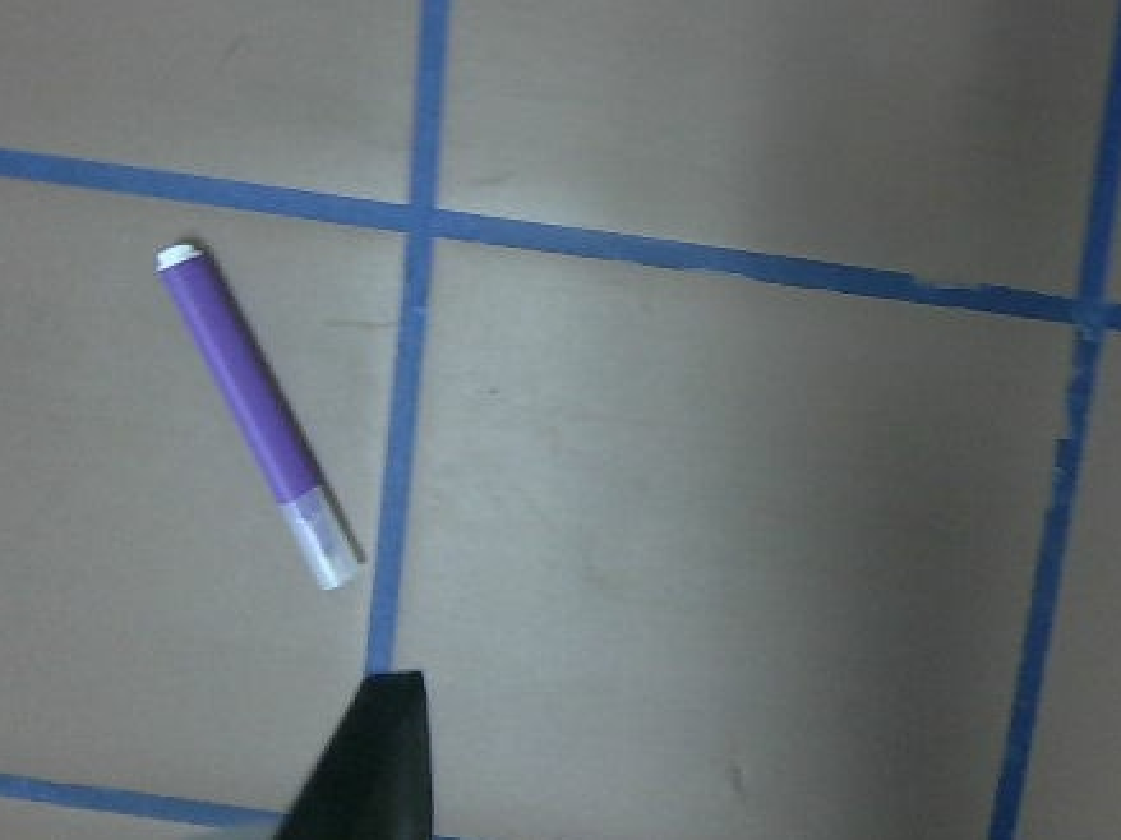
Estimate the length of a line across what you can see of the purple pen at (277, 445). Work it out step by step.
Real size ≈ 13.5 cm
Edge pixels: (176, 247), (347, 581)
Size in pixels = √((347 - 176)² + (581 - 247)²) = 375 px
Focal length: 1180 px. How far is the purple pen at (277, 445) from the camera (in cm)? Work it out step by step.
Depth = focal length × real size / size in pixels = 1180 × 13.5 / 375 = 42.5 cm
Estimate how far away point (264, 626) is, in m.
0.443
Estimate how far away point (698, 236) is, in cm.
42.2
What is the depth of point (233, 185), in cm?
42.1
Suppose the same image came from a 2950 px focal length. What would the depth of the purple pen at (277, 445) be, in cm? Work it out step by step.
Depth = focal length × real size / size in pixels = 2950 × 13.5 / 375 = 106.2 cm
